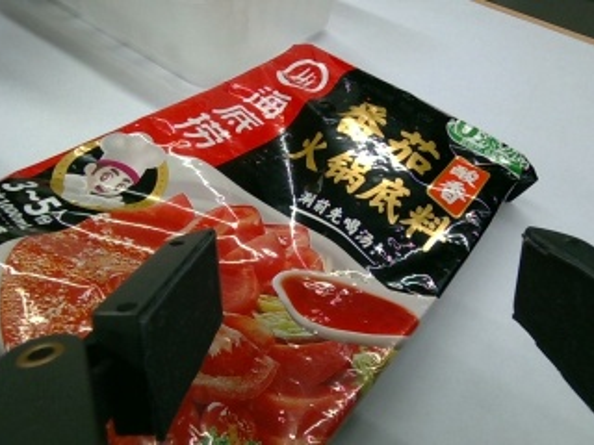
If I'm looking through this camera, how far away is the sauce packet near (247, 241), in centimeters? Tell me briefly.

Approximately 14.6 centimeters.

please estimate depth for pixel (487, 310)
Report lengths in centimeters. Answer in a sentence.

Pixel (487, 310) sits about 16.4 centimeters away.

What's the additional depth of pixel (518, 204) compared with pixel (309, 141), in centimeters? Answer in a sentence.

That's about 3.0 centimeters.

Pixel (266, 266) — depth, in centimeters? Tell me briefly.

Roughly 14.1 centimeters from the viewpoint.

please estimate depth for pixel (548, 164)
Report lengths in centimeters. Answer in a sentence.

I'd say 22.9 centimeters.

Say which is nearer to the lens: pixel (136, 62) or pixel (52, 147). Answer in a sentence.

That's pixel (52, 147).

